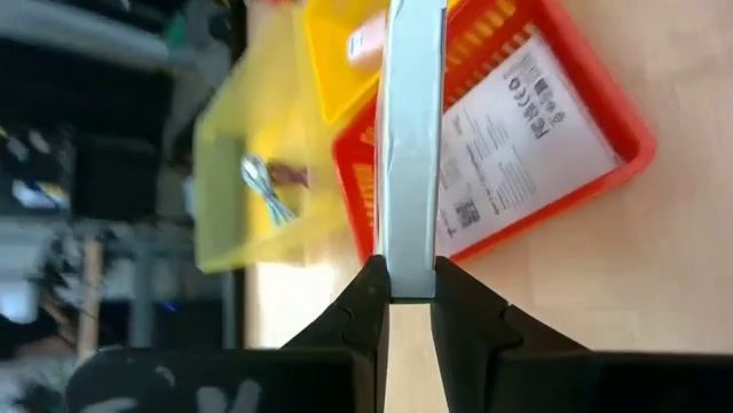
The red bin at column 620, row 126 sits 6 inches from the camera.
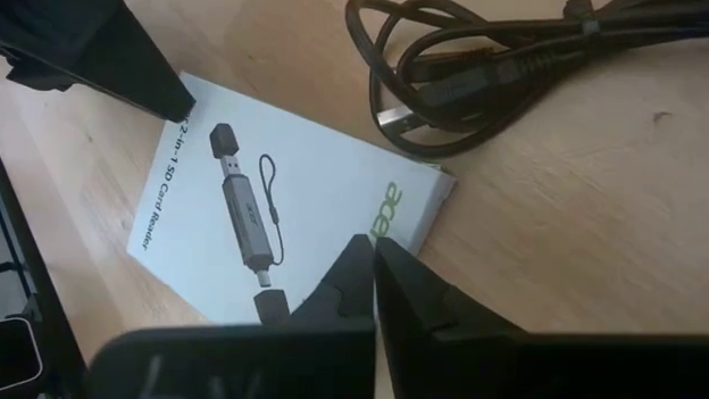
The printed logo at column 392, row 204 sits 4 inches from the camera.
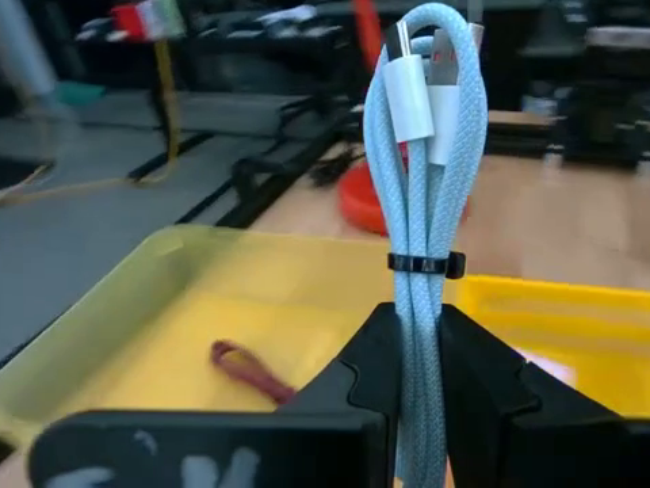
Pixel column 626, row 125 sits 20 inches from the camera.
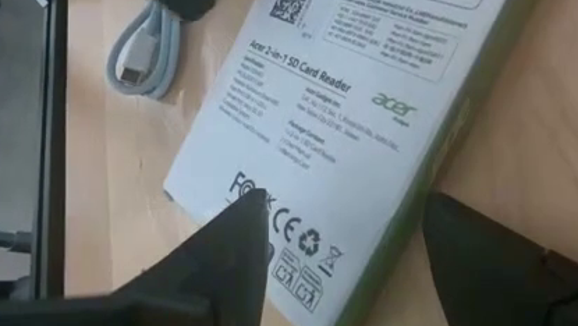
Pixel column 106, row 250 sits 9 inches from the camera.
